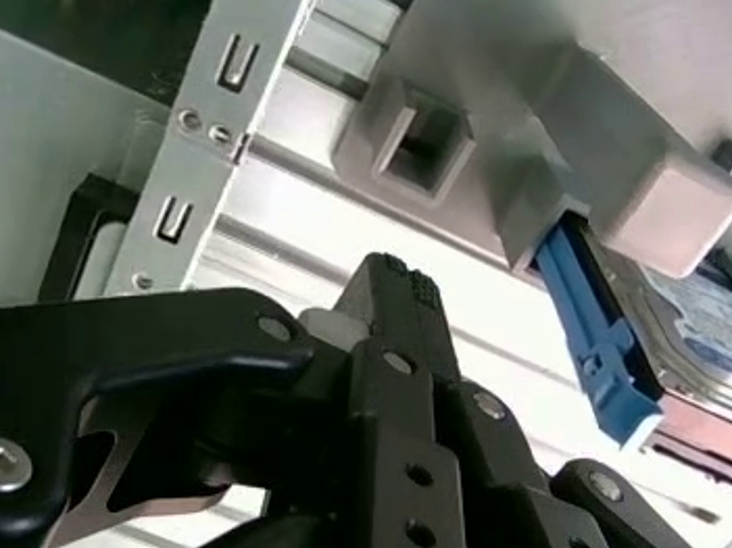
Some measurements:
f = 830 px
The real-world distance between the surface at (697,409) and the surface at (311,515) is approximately 16.8 centimetres.
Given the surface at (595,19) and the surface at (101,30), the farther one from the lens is the surface at (595,19).
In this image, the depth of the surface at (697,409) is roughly 22.7 centimetres.
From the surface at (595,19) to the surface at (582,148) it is 8.3 centimetres.
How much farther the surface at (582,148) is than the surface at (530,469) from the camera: 15.8 centimetres.
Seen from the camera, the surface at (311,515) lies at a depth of 9.0 centimetres.
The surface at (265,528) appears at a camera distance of 8.5 centimetres.
